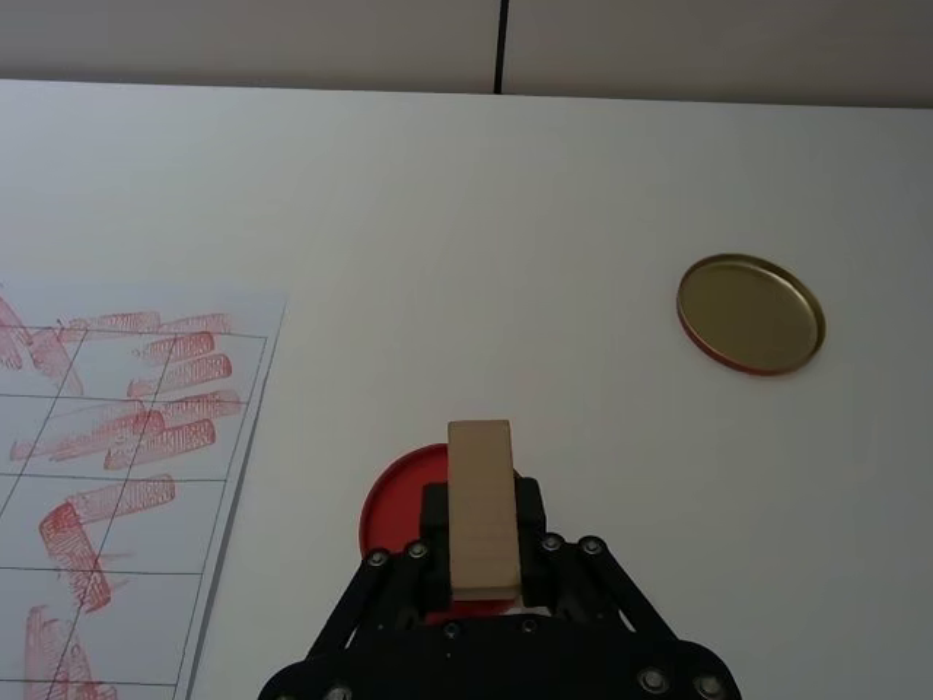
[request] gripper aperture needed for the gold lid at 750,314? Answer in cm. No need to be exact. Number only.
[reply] 7
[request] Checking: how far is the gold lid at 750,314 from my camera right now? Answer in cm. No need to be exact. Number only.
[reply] 26
